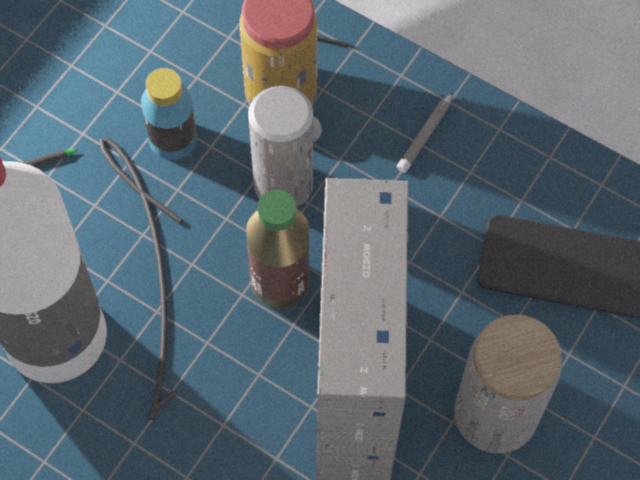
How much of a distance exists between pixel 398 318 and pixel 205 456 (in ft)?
0.87

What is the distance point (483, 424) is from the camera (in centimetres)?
112.2

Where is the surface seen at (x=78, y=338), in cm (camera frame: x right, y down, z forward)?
(-19.5, 8.0, 114.8)

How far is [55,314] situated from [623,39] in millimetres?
1504

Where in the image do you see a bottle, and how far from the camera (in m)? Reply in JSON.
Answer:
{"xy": [278, 250], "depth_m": 1.135}

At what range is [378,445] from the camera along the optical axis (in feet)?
3.54

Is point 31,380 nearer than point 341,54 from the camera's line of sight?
Yes

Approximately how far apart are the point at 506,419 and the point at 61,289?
35.4cm

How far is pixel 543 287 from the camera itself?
4.055 ft

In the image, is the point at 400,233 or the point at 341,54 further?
the point at 341,54

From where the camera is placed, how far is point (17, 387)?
1.20 meters

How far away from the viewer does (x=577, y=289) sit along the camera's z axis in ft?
4.05

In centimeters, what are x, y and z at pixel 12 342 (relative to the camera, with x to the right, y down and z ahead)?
(-24.4, 8.1, 112.6)

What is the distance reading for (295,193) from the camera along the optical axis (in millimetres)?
1246

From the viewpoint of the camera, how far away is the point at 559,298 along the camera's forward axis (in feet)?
4.04

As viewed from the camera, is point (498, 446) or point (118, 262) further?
point (118, 262)

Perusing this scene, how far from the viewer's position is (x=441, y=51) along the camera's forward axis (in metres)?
2.34

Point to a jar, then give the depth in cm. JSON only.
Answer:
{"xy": [279, 46], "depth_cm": 120.1}

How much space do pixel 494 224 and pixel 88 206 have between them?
14.32 inches
